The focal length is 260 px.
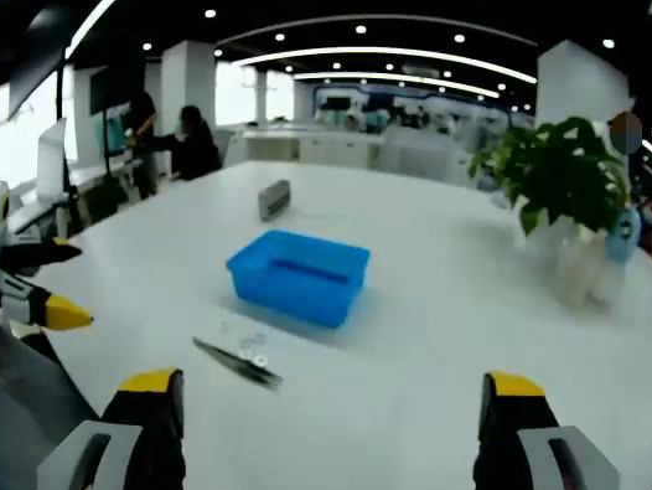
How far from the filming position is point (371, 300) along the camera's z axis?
0.36m

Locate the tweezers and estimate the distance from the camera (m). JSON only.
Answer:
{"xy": [237, 360], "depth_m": 0.258}

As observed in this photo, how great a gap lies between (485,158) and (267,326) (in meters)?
0.59

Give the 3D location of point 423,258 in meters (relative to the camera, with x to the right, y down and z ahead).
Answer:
(0.180, 0.025, 0.463)

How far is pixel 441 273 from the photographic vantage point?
42.2cm

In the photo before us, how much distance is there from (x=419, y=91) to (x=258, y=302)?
5.85m

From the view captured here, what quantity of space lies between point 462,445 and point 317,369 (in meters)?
0.17

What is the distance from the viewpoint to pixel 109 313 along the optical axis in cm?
28.8

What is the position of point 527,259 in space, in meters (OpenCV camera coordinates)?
(0.451, 0.034, 0.464)

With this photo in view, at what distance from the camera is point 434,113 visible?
4.55 m

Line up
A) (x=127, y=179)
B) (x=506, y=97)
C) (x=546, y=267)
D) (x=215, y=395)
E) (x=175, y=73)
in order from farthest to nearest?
1. (x=506, y=97)
2. (x=175, y=73)
3. (x=127, y=179)
4. (x=546, y=267)
5. (x=215, y=395)

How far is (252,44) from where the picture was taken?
12.008 feet

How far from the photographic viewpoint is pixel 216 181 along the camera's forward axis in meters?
0.91

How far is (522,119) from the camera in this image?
368.0cm

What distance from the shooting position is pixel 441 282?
1.305ft

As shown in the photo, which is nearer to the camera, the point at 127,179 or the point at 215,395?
the point at 215,395

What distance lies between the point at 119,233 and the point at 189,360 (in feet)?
1.61

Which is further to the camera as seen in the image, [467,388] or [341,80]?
[341,80]
